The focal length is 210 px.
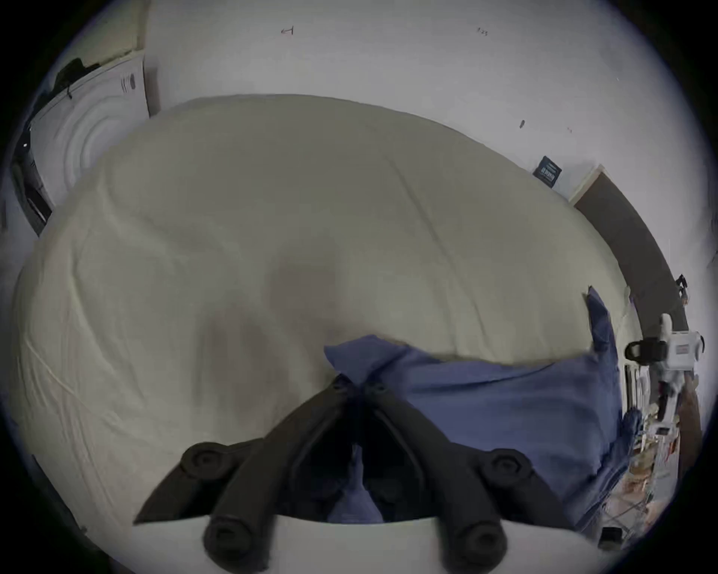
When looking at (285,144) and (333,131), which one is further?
(333,131)

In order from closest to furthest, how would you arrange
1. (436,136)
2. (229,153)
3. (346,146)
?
(229,153) → (346,146) → (436,136)

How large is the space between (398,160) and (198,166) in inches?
11.43

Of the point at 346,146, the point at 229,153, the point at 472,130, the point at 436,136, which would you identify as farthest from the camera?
the point at 472,130

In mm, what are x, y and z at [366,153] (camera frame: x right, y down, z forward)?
(10, -202, 279)

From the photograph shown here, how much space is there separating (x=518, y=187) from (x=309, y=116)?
1.866 ft

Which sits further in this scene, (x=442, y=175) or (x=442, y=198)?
(x=442, y=175)

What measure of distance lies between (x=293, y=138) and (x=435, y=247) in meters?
0.27

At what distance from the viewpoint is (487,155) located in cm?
53.8

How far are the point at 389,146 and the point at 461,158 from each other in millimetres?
212

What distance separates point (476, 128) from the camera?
62.2 centimetres

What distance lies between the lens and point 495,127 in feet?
1.95

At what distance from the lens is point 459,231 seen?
227 mm

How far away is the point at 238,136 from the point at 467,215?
375 mm

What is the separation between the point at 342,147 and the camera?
0.28m

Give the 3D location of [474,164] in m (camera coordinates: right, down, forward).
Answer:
(0.274, -0.295, 0.403)

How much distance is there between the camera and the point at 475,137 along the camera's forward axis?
0.66 m

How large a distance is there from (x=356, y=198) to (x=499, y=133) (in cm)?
92.1

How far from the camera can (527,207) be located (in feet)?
1.20

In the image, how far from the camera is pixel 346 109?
1.462ft

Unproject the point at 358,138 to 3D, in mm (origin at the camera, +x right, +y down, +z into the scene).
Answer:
(-2, -263, 312)

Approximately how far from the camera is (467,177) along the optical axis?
13.13 inches

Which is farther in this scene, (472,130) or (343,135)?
(472,130)
